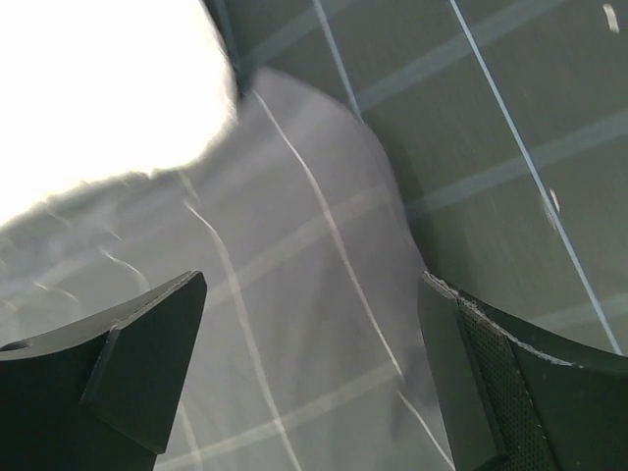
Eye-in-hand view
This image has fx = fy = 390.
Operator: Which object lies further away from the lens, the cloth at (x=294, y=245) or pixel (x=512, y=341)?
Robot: The cloth at (x=294, y=245)
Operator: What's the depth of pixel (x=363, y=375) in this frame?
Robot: Approx. 22.6 centimetres
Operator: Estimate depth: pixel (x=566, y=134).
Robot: Approx. 26.4 centimetres
